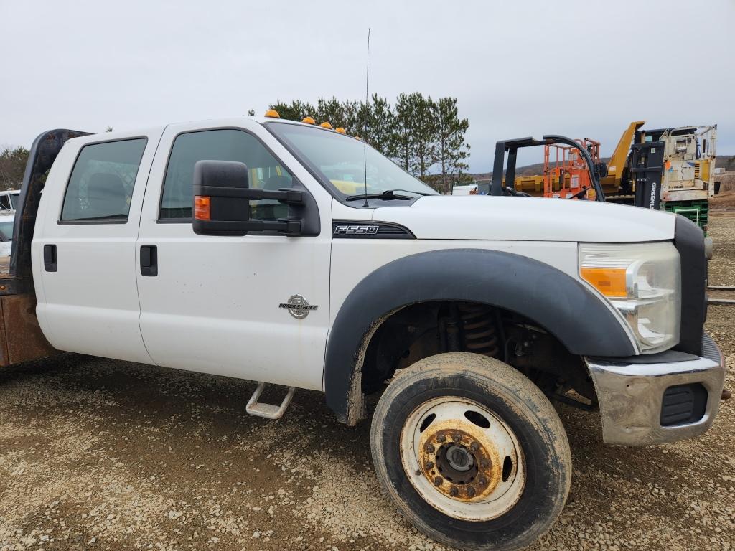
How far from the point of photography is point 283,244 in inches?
94.3

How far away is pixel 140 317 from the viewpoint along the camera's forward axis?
2865mm

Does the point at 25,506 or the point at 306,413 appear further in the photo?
the point at 306,413

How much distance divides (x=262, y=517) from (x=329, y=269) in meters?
1.28

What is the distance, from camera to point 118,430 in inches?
129

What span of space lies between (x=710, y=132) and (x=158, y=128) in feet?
44.5

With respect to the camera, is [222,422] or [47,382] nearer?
[222,422]

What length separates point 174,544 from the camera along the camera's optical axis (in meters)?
2.17

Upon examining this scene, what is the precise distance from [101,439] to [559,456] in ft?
9.43

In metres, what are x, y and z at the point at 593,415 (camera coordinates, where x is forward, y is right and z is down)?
(3.28, 1.57, 0.97)

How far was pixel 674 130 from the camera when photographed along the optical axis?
12281 millimetres

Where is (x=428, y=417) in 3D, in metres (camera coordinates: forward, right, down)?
(2.16, 0.28, 0.65)

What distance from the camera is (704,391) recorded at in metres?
1.85

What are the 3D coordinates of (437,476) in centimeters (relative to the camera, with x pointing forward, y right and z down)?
(207, 31, 88)

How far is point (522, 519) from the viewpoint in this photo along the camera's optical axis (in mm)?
1930

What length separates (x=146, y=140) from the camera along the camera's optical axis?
299 cm

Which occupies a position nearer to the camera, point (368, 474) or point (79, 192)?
point (368, 474)

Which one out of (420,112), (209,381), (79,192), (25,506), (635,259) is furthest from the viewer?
(420,112)

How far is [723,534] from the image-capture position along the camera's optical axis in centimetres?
214

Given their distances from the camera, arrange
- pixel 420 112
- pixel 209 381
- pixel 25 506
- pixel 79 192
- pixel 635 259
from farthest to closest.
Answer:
1. pixel 420 112
2. pixel 209 381
3. pixel 79 192
4. pixel 25 506
5. pixel 635 259

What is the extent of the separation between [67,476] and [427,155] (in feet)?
84.3

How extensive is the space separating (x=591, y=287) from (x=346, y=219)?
1114 millimetres

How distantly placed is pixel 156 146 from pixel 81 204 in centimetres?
79
